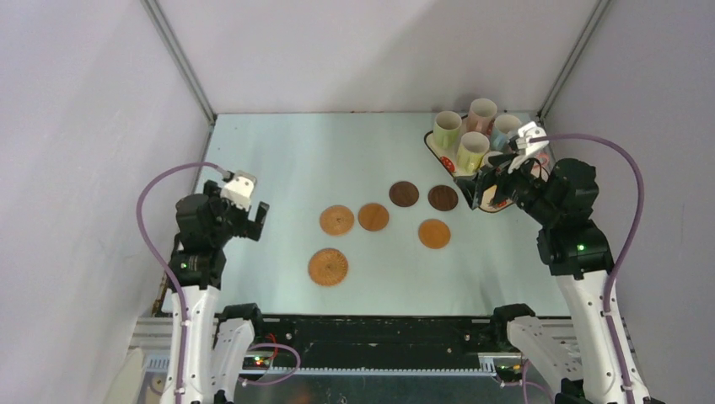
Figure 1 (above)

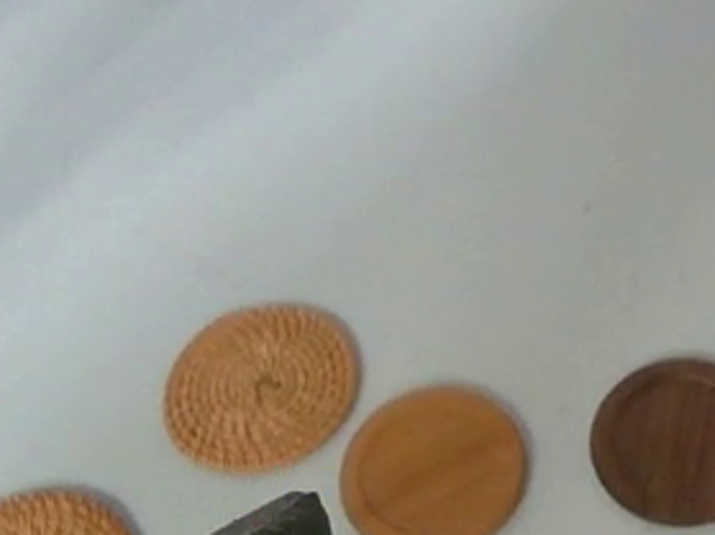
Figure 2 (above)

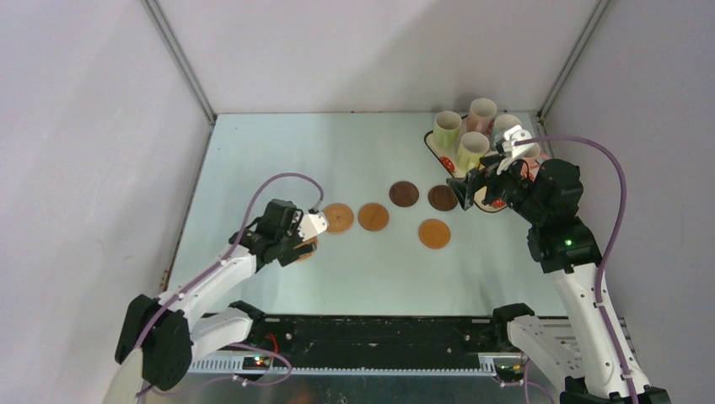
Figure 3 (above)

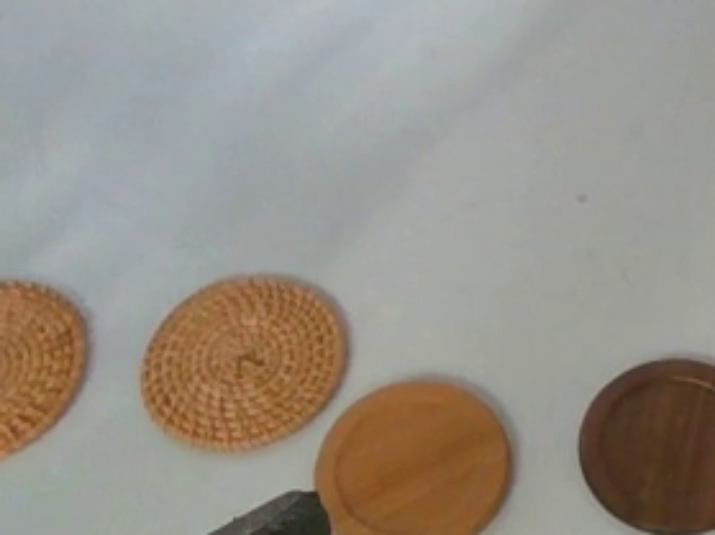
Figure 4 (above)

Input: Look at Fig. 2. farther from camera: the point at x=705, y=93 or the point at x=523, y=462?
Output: The point at x=705, y=93.
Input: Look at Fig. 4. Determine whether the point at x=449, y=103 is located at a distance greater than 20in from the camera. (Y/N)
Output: Y.
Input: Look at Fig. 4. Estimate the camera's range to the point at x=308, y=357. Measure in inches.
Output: 22.2in.
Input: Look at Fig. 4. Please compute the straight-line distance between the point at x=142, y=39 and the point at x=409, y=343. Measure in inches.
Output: 11.2in.
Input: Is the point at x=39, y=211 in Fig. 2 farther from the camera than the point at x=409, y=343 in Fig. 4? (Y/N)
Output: Y.
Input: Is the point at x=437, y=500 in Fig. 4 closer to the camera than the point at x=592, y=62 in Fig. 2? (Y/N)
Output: Y.
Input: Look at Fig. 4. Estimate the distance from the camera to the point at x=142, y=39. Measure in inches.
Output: 28.8in.
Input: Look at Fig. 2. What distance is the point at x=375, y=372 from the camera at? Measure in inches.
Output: 23.0in.
